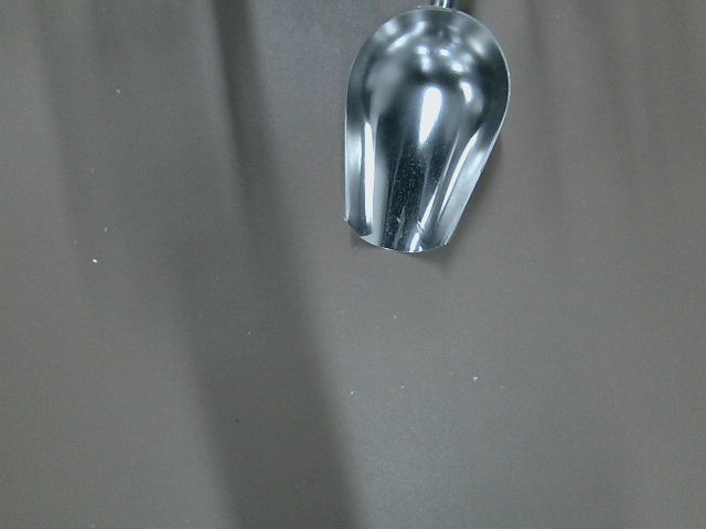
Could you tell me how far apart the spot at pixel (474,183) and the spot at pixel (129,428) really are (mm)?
They're about 289 millimeters apart.
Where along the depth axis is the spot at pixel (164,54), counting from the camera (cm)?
Roughly 34.7 centimeters.
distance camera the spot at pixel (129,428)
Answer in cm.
I'd estimate 35.9 centimeters.
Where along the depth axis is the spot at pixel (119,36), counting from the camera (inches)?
Roughly 13.7 inches.
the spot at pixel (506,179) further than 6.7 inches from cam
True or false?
True
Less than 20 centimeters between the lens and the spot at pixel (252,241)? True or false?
False
